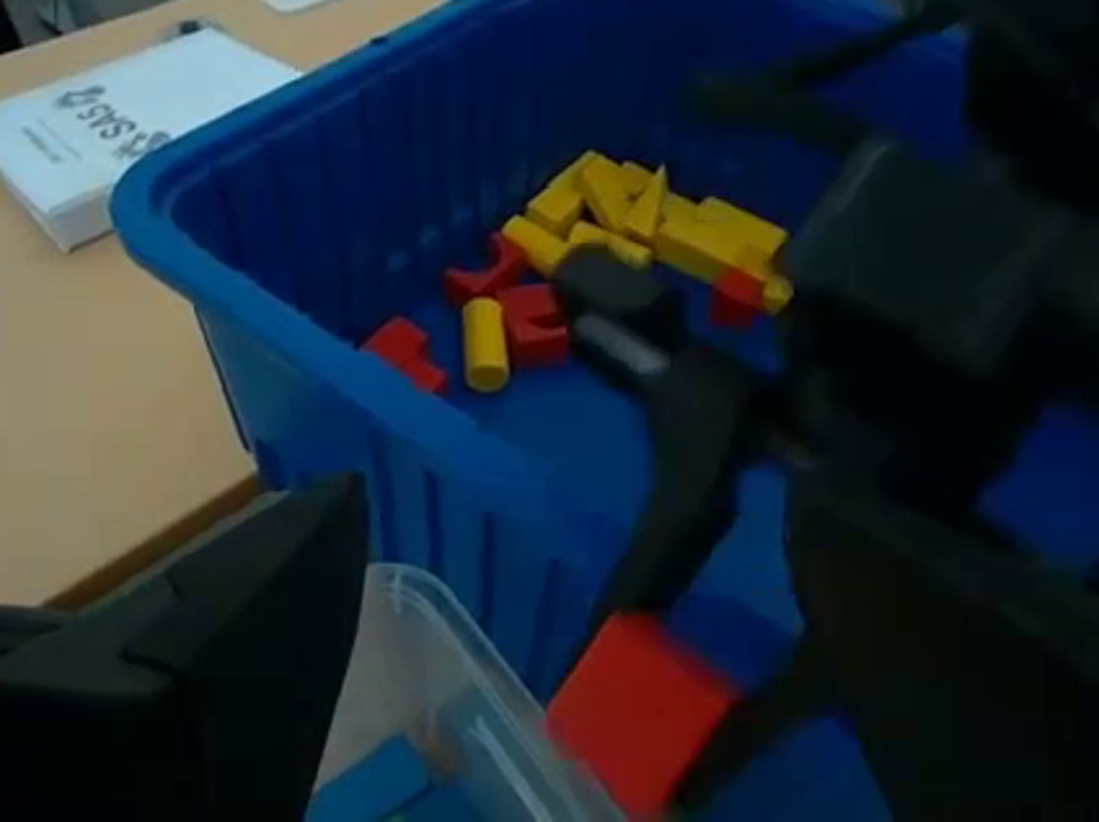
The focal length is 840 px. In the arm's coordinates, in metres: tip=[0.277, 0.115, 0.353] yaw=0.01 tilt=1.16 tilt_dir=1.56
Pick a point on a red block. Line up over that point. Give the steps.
Red block: at (640, 699)
Where the gripper would land: below the image
Error right in the image ≈ 0.023 m
Error up in the image ≈ 0.020 m
Image right, in the arm's axes = (cos(yaw), sin(yaw)) = (cos(0.01), sin(0.01)) = (1.000, 0.010)
Image up, in the arm's axes = (-sin(yaw), cos(yaw)) = (-0.010, 1.000)
Move = error right × image right + error up × image up = 0.023 × (1.000, 0.010) + 0.020 × (-0.010, 1.000) = (0.023, 0.020) m
New position = tip + move = (0.277, 0.115) + (0.023, 0.020) = (0.300, 0.135) m
Distance to move = √(0.023² + 0.020²) = 0.030 m
Lined up already (within 0.02 m)? 0.030 ≥ 0.02, so no
